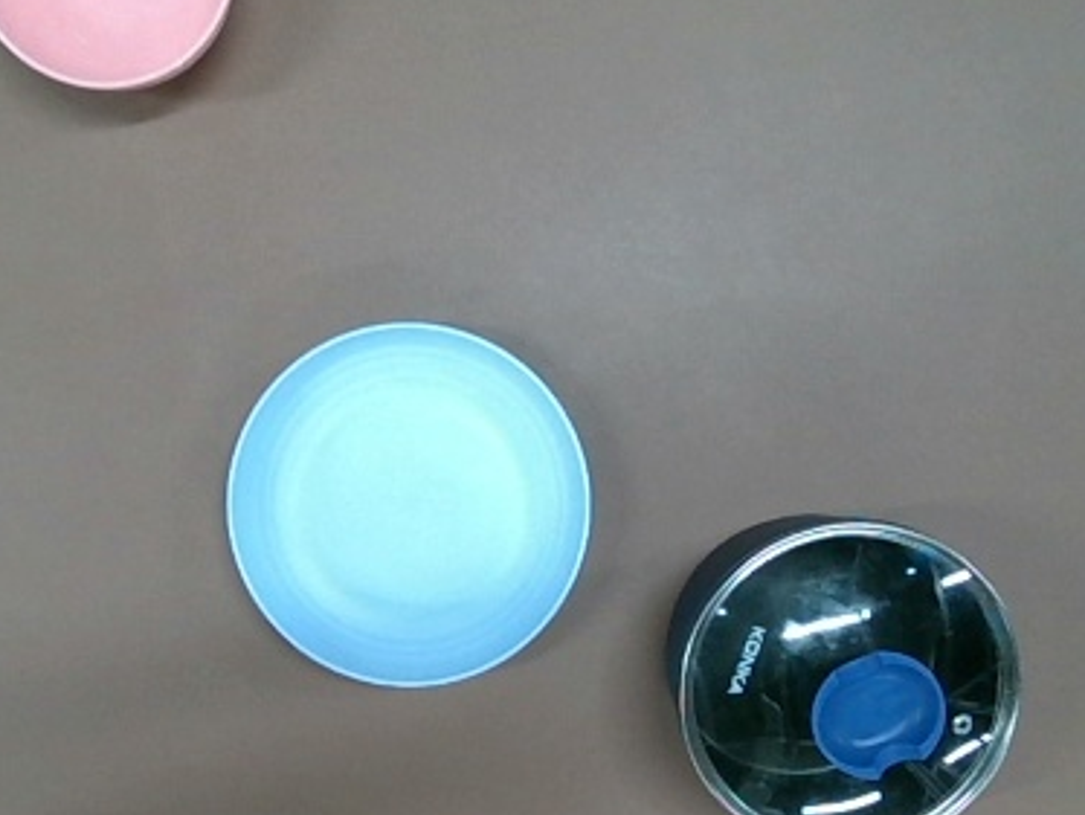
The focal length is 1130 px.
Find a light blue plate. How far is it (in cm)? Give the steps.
Pixel: (410, 468)
Endpoints: (327, 343), (489, 667)
Size in pixels = √((489 - 327)² + (667 - 343)²) = 362 px
Real size ≈ 19.8 cm
Distance = focal length × real size / size in pixels = 1130 × 19.8 / 362 = 61.8 cm
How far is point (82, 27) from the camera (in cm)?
59.6
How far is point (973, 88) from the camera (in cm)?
60.2
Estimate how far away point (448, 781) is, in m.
0.66
